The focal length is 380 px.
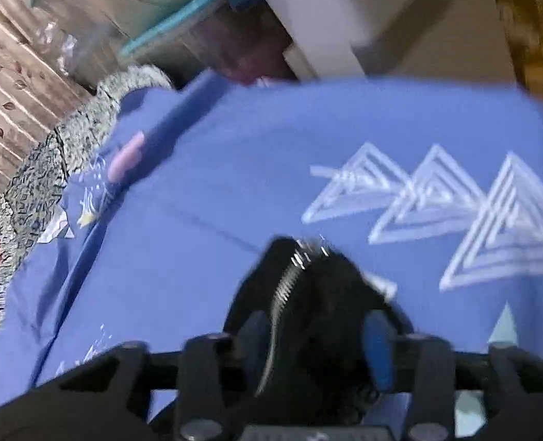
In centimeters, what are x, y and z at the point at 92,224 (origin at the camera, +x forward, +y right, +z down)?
(59.9, -30.3, 0.5)

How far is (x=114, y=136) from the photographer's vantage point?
663 mm

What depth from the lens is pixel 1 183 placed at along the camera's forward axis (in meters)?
1.14

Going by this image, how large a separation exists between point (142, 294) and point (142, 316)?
0.03 meters

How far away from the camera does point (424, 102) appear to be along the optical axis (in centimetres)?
28.8

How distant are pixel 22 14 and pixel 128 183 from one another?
1.00 m

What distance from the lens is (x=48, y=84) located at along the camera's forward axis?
1.15 meters

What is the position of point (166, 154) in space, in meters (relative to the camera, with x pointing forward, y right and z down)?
(0.573, -0.163, -0.102)

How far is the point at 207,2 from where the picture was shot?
50.8 cm

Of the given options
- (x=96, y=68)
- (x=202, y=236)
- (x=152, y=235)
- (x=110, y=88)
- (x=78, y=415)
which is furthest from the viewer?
(x=96, y=68)

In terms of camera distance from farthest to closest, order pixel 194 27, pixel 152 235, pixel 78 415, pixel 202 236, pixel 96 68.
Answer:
pixel 96 68 > pixel 194 27 > pixel 152 235 > pixel 202 236 > pixel 78 415

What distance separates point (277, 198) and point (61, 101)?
124.4 cm

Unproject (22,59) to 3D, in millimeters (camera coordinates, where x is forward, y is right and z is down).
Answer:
(1056, -888, -560)

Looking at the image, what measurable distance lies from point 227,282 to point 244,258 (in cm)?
2.4

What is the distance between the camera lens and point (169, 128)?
57.1 cm

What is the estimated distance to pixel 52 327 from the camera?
531 millimetres

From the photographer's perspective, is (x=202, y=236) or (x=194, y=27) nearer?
(x=202, y=236)

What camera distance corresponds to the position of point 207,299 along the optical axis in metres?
0.30

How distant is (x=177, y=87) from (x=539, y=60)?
1160 millimetres

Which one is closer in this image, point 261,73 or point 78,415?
point 78,415

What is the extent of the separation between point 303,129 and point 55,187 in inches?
23.99

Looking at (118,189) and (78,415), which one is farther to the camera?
(118,189)

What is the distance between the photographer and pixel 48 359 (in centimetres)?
49.0
